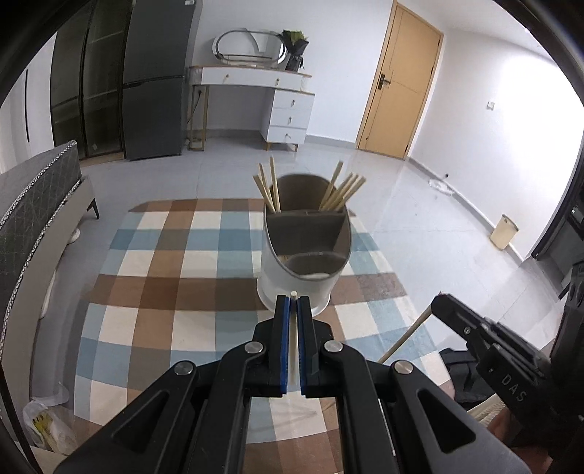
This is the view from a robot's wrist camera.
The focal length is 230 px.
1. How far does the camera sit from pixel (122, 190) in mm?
Approximately 1050 mm.
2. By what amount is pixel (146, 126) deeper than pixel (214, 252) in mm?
Pixel (146, 126) is 815 mm farther back.
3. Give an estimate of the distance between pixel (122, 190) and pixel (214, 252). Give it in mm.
Estimated: 1161 mm.
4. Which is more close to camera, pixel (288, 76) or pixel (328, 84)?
Pixel (288, 76) is nearer the lens.
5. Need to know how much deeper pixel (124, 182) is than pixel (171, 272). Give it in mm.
Around 777 mm deeper.
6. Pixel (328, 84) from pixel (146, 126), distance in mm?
1732 mm or so.
